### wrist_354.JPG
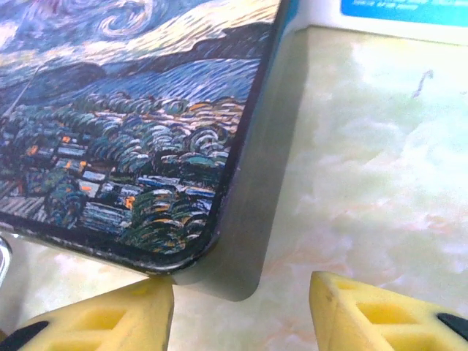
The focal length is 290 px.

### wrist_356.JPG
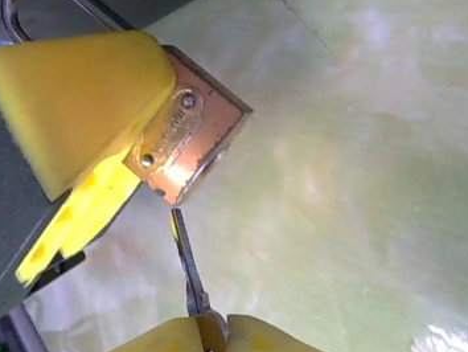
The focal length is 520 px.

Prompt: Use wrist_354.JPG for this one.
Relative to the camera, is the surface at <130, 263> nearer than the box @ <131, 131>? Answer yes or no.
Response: Yes.

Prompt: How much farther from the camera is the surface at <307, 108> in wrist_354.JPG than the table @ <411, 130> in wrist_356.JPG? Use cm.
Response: 8.4 centimetres.

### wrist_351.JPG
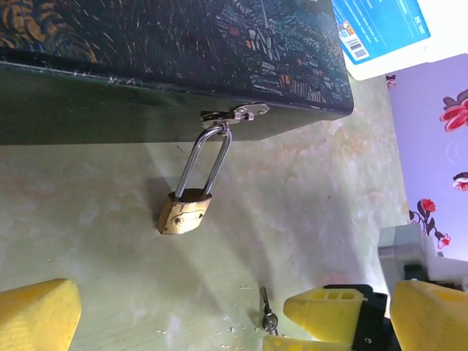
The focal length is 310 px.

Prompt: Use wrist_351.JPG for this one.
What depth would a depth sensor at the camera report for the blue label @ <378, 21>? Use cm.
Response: Approximately 39.6 centimetres.

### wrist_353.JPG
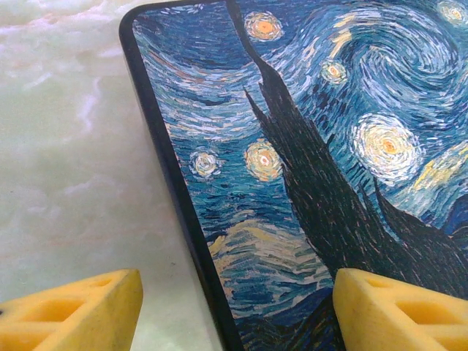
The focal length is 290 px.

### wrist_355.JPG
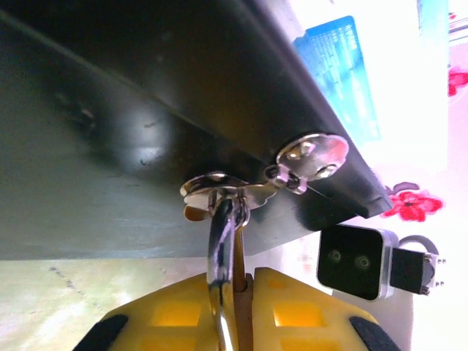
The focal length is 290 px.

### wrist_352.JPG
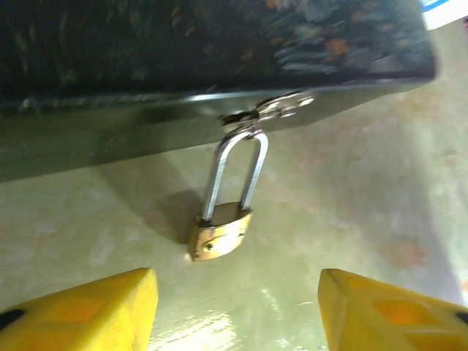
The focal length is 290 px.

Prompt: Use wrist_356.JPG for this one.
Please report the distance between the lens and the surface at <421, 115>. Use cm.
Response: Approximately 10.6 centimetres.

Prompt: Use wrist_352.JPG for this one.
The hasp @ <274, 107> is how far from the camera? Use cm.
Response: Approximately 9.2 centimetres.

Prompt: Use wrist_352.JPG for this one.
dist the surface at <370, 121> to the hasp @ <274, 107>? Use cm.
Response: Approximately 21.7 centimetres.

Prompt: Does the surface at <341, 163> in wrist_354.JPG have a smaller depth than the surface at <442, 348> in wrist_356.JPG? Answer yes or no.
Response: No.

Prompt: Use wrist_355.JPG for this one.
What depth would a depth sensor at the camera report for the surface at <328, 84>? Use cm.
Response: Approximately 32.7 centimetres.

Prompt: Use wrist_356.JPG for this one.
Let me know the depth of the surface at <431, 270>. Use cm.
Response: Approximately 10.6 centimetres.

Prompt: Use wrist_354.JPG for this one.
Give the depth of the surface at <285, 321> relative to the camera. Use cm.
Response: Approximately 13.4 centimetres.

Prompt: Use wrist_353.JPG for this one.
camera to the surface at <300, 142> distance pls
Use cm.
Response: Approximately 10.5 centimetres.

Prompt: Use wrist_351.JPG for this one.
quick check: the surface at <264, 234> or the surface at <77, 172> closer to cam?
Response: The surface at <77, 172>.

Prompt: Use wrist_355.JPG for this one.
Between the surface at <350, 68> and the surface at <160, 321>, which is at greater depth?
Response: The surface at <350, 68>.

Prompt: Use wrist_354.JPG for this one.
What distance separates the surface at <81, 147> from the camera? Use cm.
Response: Approximately 9.6 centimetres.

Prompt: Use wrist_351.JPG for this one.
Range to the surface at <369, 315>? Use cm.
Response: Approximately 21.9 centimetres.

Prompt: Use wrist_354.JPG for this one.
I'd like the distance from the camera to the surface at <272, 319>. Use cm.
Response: Approximately 13.5 centimetres.

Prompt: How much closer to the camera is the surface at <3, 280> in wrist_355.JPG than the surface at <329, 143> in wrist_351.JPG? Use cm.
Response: 27.8 centimetres.

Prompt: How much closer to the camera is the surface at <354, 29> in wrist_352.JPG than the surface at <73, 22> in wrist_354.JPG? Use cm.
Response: 2.9 centimetres.

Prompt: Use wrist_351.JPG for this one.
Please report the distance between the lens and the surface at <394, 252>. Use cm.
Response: Approximately 17.1 centimetres.

